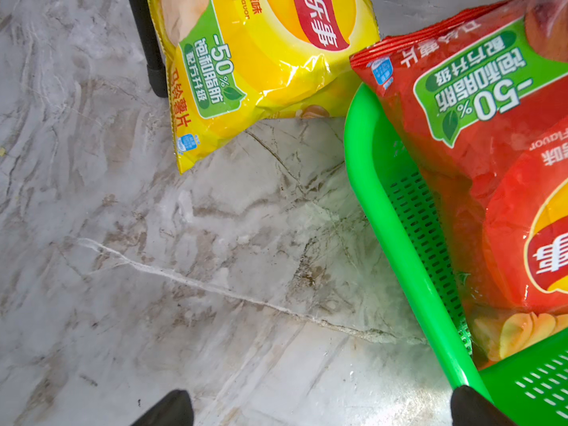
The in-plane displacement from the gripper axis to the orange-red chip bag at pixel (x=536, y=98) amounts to 10.9 cm to the right and 9.0 cm up.
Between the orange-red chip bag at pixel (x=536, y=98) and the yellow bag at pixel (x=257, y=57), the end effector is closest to the orange-red chip bag.
